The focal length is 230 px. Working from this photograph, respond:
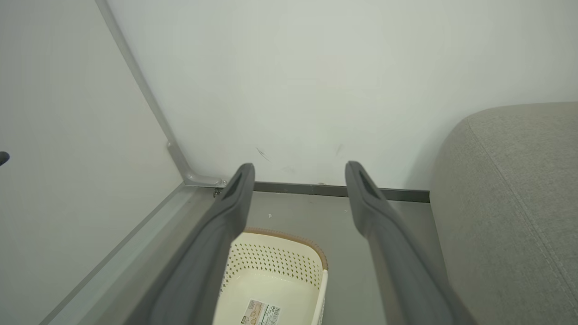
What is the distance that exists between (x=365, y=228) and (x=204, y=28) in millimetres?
634

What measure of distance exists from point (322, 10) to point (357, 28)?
7.9 cm

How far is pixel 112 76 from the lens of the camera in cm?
62.7

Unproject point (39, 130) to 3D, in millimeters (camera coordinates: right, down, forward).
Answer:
(-564, -73, 486)

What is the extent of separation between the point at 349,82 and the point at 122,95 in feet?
2.104

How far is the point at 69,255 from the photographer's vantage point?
0.542 meters

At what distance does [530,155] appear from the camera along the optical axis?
28.0 centimetres

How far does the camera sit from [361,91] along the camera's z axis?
0.529m

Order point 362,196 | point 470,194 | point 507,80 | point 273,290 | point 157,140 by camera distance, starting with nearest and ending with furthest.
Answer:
point 362,196
point 470,194
point 507,80
point 273,290
point 157,140

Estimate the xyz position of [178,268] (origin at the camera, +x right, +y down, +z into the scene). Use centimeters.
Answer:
(-3.0, 2.9, 6.1)

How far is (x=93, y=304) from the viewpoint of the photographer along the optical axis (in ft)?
1.944

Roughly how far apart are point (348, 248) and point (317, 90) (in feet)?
1.351

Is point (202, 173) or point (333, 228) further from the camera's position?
point (202, 173)

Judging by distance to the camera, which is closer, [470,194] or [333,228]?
[470,194]

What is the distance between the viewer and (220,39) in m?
0.557

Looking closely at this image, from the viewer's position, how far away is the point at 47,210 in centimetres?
50.4

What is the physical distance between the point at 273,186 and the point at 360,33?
53.3 cm

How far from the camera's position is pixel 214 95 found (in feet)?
2.172

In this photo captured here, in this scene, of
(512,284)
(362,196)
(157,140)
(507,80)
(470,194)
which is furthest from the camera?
(157,140)

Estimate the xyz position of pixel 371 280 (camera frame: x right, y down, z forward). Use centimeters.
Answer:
(18.9, 27.1, 52.7)

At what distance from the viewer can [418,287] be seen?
0.193ft

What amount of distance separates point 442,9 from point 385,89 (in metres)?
0.169

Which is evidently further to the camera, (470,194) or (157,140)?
(157,140)
